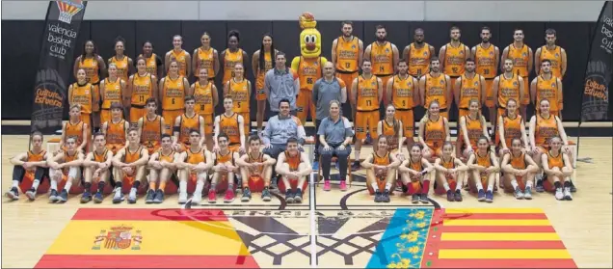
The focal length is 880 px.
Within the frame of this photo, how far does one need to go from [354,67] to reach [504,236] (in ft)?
16.7

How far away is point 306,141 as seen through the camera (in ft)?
41.1

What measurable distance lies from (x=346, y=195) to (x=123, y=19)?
7307mm

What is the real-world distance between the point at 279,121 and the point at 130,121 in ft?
9.38

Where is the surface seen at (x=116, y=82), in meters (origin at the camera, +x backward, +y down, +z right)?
(-13.19, -0.78, -2.84)

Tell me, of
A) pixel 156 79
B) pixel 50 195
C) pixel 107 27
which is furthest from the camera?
pixel 107 27

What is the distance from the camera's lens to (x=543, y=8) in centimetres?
1700

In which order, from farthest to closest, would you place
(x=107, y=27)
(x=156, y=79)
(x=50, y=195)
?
(x=107, y=27) > (x=156, y=79) > (x=50, y=195)

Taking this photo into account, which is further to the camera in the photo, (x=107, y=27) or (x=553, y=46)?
(x=107, y=27)

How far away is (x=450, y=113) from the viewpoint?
17.1 m

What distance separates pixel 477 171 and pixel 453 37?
10.8ft

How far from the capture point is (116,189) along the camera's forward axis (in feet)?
37.1

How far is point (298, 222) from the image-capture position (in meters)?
10.3

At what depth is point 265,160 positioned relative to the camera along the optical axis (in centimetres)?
1159

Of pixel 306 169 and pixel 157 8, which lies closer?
pixel 306 169

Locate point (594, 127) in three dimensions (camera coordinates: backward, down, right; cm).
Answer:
(-1648, -13, 536)

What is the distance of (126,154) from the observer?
456 inches

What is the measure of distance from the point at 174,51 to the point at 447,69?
4415 millimetres

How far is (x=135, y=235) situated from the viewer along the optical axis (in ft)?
31.7

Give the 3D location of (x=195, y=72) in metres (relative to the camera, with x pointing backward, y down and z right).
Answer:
(-14.36, -1.00, -1.81)

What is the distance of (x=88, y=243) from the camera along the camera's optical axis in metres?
9.42

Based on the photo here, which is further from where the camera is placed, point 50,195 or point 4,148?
point 4,148

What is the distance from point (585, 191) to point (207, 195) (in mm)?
5045
